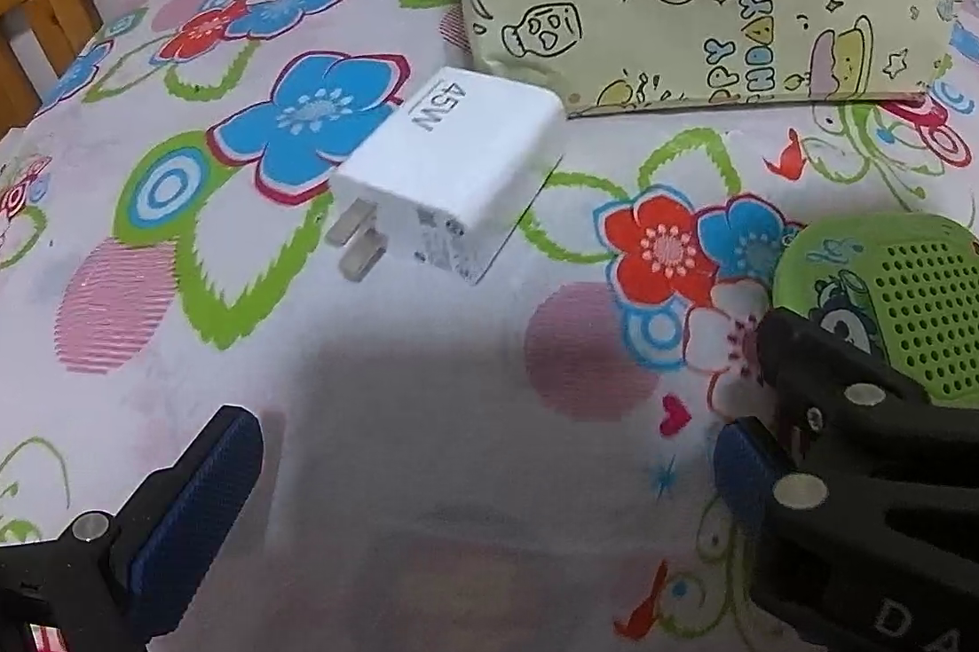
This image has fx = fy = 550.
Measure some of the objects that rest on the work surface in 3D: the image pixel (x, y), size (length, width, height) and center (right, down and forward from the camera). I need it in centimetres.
white power adapter: [444, 182], [6.5, 4.8, 2.6], [-1.2, -4.1, 15.0] cm

